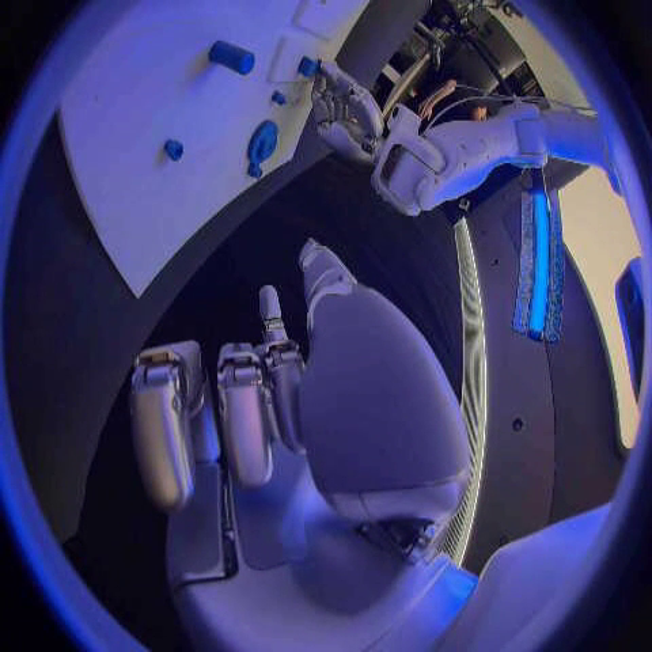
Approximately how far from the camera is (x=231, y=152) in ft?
0.615

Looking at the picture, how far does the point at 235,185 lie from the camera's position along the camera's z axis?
0.814 ft

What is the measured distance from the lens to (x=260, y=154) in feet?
0.758

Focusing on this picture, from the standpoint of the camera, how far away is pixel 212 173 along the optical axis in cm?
18.2

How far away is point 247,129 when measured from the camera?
18.2 centimetres

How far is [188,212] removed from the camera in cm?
18.4
